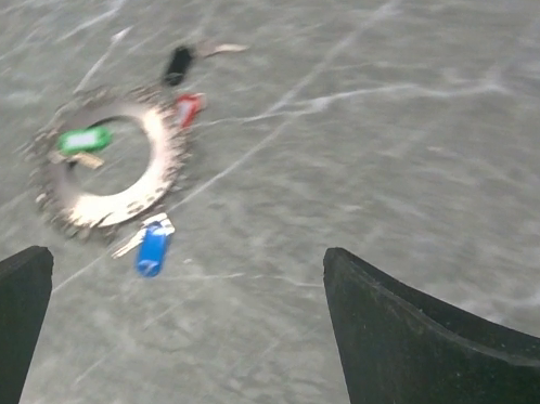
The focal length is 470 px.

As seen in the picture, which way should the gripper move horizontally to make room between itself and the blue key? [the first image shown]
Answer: Right.
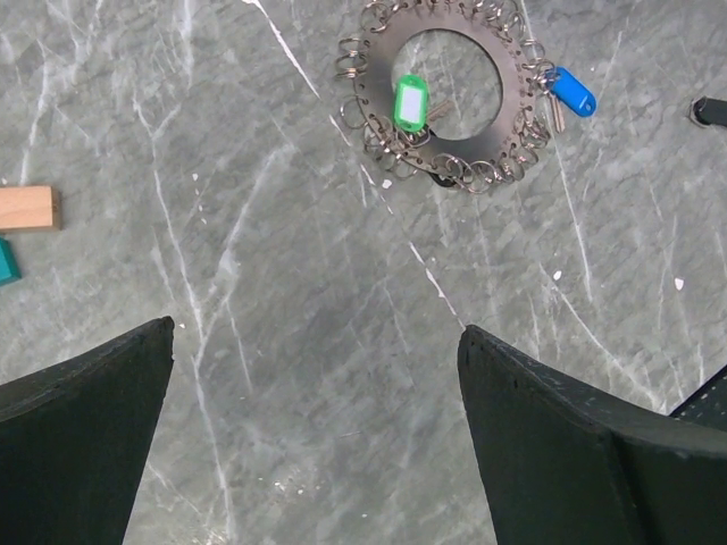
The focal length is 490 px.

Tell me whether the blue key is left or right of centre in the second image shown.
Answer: Right.
